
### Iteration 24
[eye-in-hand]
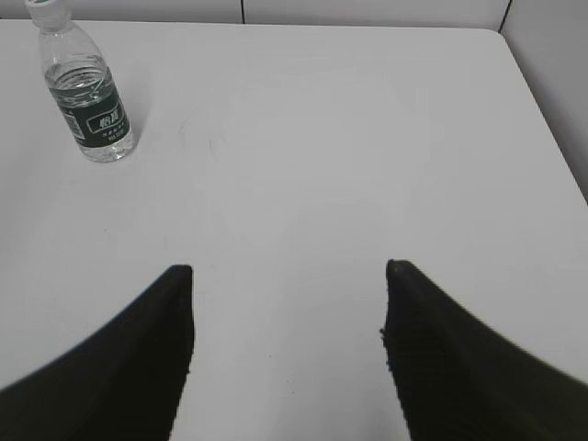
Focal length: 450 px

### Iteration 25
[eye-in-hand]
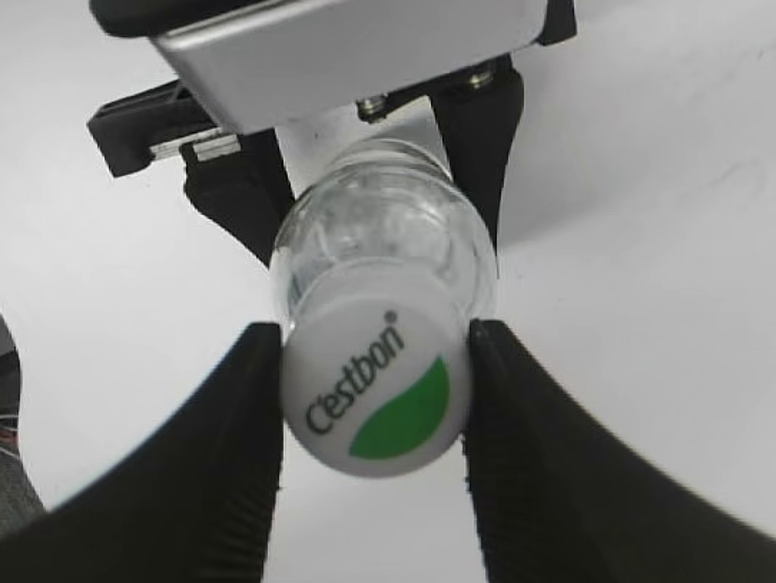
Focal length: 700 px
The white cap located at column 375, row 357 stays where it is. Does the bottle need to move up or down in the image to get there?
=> down
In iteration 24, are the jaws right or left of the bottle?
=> right
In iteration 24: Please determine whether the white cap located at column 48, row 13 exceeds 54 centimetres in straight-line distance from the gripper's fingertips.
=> no
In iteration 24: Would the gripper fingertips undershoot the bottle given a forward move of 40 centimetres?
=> no
